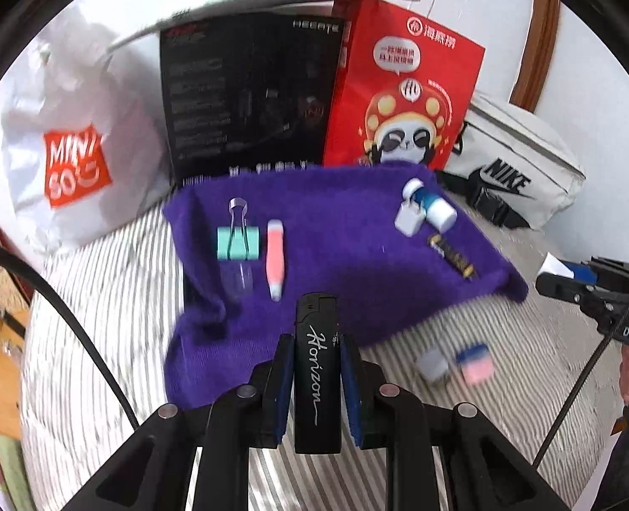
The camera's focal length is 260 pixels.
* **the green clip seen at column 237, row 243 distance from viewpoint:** 24.0 centimeters
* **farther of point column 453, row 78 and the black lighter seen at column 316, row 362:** point column 453, row 78
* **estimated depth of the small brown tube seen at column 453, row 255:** 27.3 centimeters
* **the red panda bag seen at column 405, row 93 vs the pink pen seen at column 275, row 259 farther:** the red panda bag
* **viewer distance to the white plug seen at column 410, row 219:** 28.8 centimeters
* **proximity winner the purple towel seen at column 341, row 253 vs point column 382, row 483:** point column 382, row 483
